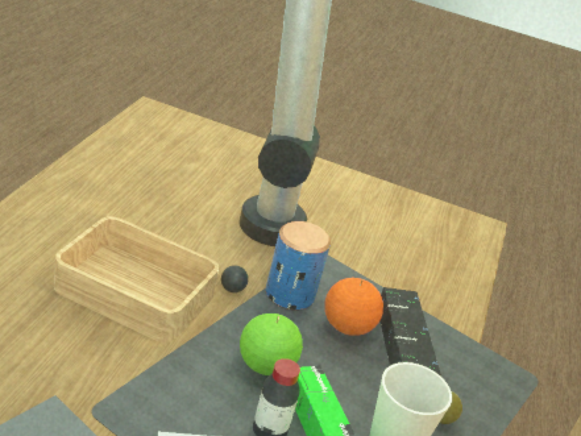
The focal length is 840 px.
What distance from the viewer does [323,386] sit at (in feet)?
3.354

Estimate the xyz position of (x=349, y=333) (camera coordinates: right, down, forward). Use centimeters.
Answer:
(8.2, 16.0, 115.9)

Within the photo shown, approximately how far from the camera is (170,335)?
1.087 m

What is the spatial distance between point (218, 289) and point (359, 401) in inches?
10.54

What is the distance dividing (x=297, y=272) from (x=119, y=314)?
9.81 inches

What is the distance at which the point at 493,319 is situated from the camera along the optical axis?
264.2 centimetres

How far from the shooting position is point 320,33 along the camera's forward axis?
116.6 centimetres

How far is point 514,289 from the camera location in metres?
2.809

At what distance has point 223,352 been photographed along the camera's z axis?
1097mm

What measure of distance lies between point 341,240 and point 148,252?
33.8 cm

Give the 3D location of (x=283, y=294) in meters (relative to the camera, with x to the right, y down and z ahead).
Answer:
(-0.009, 0.108, 1.183)

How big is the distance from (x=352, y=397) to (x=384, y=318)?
0.161 meters

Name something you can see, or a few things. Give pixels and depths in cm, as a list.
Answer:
- can (298,265): 115.3 cm

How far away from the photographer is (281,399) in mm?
948

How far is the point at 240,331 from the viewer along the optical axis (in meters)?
1.139
